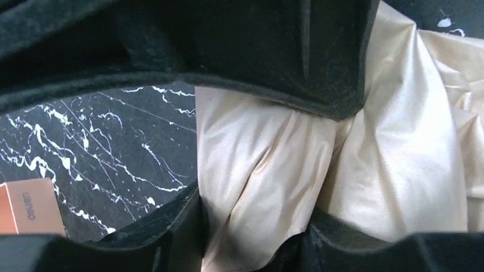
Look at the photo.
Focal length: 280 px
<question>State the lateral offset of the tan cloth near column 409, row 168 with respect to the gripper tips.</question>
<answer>right 2.3 in</answer>
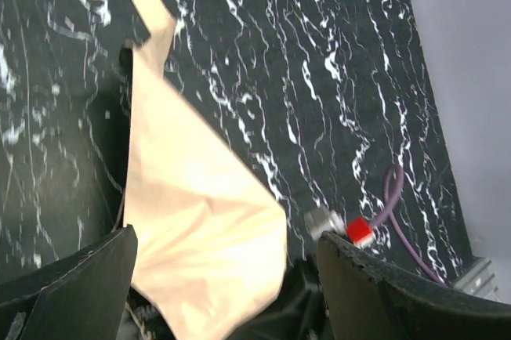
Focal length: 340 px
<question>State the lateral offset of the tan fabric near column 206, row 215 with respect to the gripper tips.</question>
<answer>left 0.6 in</answer>
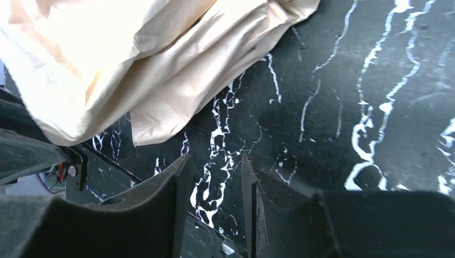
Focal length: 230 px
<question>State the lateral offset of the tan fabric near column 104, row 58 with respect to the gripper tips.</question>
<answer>left 2.3 in</answer>
